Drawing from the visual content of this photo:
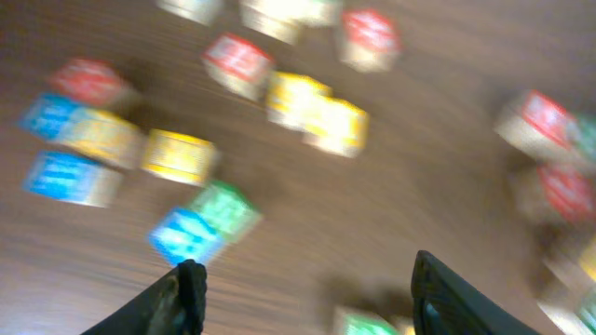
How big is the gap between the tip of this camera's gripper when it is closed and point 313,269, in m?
0.14

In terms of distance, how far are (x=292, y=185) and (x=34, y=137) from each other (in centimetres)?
21.7

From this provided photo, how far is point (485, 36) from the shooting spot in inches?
11.66

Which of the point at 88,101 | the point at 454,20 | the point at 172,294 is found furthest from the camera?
the point at 454,20

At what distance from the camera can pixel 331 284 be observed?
230 mm

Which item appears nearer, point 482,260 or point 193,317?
point 193,317

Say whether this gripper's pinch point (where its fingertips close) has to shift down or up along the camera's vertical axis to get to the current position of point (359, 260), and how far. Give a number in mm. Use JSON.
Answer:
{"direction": "down", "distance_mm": 38}

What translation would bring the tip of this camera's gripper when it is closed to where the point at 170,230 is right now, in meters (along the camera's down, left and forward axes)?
(0.009, 0.085, 0.109)

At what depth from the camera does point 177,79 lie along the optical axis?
0.874ft

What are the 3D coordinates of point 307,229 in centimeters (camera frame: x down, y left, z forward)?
(4.8, -0.8, 23.9)

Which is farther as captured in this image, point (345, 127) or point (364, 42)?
point (364, 42)

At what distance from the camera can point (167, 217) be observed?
0.774 feet

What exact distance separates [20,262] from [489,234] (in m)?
0.36

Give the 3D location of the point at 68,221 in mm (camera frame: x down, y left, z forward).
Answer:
(41, 178, 231)

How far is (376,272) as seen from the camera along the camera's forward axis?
233 millimetres

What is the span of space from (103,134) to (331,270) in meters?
0.20

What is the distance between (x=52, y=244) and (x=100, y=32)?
0.19 metres

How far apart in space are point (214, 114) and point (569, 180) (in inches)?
11.27

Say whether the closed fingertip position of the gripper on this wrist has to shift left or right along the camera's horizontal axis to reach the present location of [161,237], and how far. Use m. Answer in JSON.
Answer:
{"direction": "left", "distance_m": 0.091}

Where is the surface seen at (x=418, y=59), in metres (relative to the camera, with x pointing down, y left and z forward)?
(-0.103, -0.114, 0.285)

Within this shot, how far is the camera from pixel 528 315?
23.1 cm

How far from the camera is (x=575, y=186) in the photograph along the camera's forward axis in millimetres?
228

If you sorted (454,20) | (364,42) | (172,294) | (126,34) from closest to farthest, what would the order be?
(172,294) → (364,42) → (126,34) → (454,20)

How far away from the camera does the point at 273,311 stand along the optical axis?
22.3cm

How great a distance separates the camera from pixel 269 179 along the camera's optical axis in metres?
0.25

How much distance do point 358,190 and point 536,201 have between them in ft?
0.47

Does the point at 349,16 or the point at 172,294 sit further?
the point at 349,16
